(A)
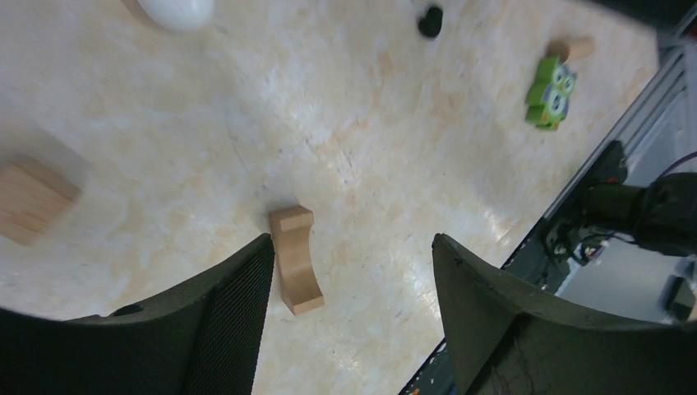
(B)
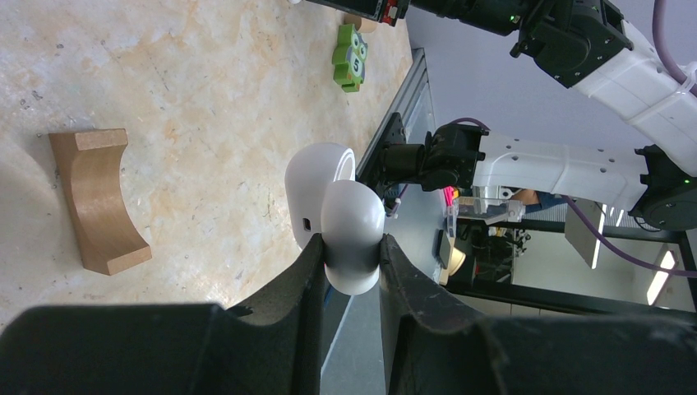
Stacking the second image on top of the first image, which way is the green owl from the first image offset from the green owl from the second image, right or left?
Right
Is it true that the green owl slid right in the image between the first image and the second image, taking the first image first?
No
